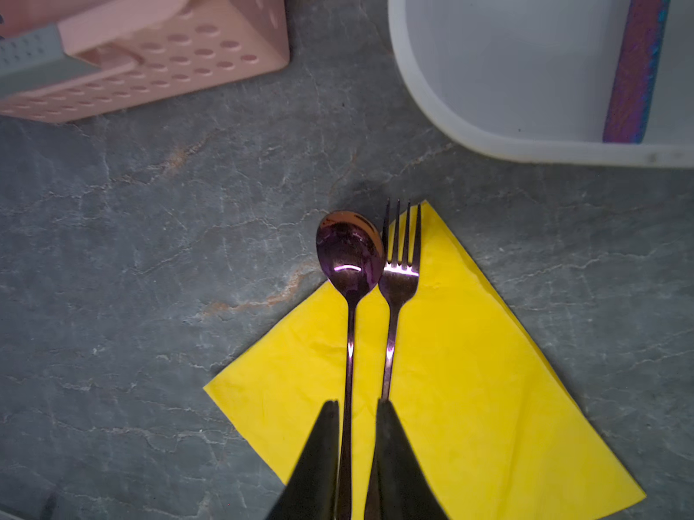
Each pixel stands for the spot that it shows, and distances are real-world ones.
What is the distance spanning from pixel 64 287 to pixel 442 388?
0.307 meters

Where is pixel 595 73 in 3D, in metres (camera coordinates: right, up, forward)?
(0.119, 0.084, 0.133)

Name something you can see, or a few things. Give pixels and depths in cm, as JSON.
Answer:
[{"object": "spoon", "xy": [350, 251], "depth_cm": 15.8}]

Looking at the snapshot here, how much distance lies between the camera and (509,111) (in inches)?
5.69

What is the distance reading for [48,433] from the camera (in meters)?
0.291

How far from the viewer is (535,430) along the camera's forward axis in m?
0.166

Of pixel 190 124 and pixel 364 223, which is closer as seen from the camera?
pixel 364 223

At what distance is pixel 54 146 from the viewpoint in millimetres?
228

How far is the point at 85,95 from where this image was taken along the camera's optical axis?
17.3 cm

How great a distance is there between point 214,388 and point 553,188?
24.8 centimetres

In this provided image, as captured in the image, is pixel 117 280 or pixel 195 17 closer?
pixel 195 17

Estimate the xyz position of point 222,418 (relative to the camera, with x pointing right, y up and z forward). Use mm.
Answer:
(-95, -114, 232)

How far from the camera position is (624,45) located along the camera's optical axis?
0.120 metres

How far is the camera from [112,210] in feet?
0.737

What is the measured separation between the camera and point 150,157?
0.208m

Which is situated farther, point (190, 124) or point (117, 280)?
point (117, 280)

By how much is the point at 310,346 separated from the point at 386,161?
119 mm

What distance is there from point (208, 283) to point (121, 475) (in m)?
0.204
